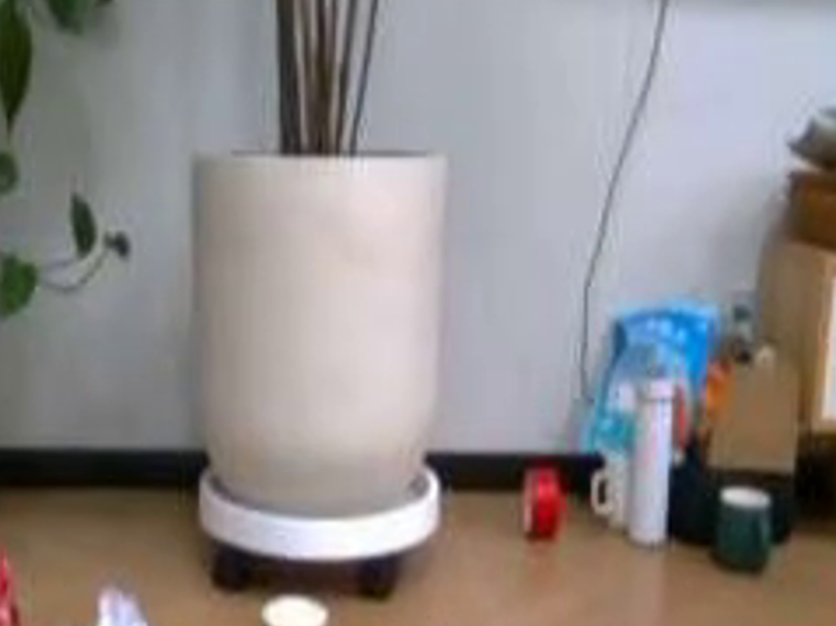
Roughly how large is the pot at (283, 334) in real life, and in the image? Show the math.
True size ≈ 36.6 cm
Edges: (198, 333), (439, 338)
Apparent size = sqrt((439 - 198)^2 + (338 - 333)^2) = 241 px
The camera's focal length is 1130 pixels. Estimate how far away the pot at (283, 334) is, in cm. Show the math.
Depth = focal length * true size / apparent size = 1130 * 36.6 / 241 = 171.6 cm
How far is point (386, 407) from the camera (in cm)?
167.2
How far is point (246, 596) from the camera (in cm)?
172.9
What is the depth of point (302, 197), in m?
1.594
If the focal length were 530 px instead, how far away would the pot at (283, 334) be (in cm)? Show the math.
Depth = focal length * true size / apparent size = 530 * 36.6 / 241 = 80.5 cm
